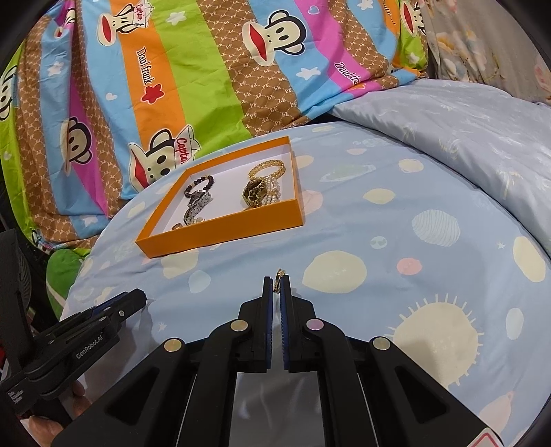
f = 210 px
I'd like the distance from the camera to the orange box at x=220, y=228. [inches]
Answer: 8.3 inches
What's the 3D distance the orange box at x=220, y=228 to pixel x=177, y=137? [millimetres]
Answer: 403 millimetres
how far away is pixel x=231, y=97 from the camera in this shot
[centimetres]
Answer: 46.3 centimetres
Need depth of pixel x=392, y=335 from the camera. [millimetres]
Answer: 107 millimetres
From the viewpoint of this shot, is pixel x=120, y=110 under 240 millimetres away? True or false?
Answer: False
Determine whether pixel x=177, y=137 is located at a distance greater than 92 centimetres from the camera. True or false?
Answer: False
